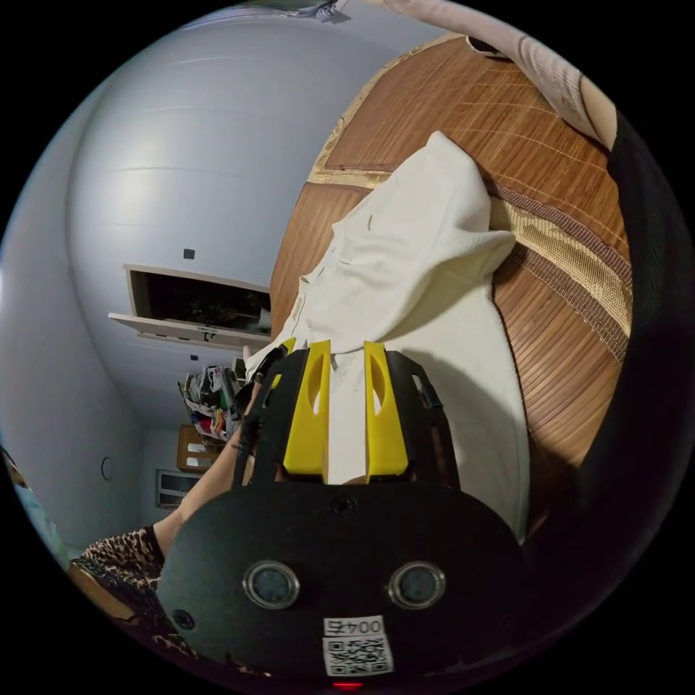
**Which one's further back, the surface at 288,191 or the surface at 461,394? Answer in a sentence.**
The farther one is the surface at 288,191.

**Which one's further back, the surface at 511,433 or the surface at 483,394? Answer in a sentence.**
The farther one is the surface at 483,394.

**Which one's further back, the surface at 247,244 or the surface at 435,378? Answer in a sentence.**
The farther one is the surface at 247,244.

